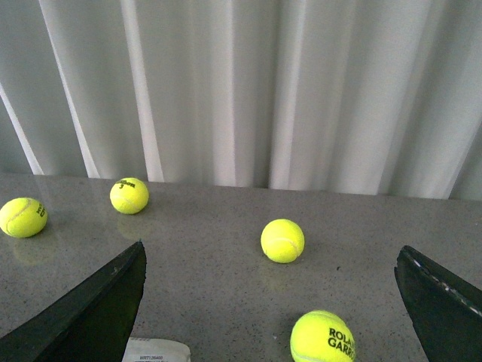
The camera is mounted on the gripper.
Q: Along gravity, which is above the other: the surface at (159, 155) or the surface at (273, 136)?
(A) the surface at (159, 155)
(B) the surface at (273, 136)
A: (B)
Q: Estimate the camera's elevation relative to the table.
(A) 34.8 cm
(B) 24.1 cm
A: (A)
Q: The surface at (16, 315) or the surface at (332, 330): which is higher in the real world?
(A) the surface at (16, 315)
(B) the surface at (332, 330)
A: (B)
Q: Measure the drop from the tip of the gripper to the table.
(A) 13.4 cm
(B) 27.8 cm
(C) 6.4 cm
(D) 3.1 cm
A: (B)
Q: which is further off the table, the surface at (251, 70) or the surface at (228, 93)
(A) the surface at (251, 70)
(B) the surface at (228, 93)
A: (A)
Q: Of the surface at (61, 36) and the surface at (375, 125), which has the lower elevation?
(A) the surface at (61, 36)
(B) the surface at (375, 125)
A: (B)
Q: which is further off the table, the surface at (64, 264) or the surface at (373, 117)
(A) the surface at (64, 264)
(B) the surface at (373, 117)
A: (B)
